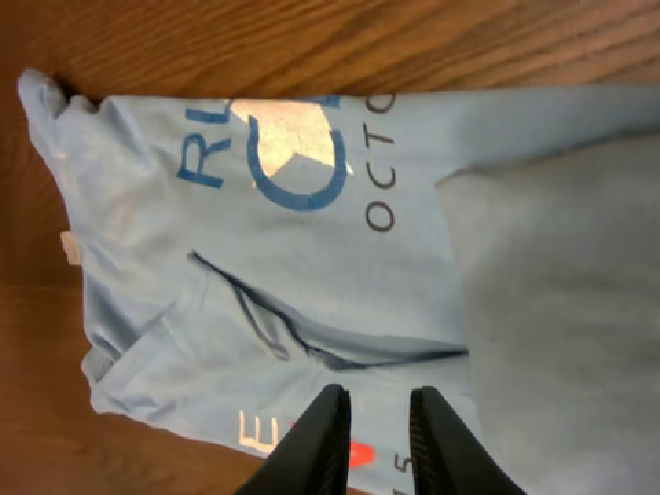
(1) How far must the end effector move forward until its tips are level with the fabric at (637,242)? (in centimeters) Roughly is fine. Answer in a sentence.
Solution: Projected onto the approach axis, the distance from the fingertips to the fabric at (637,242) comes to 7 cm.
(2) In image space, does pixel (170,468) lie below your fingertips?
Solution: Yes.
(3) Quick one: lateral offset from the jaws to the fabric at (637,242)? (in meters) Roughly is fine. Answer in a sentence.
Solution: Lining my fingers up with the fabric at (637,242) takes a sideways move of 0.09 m to the right.
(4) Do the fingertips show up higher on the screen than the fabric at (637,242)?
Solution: No.
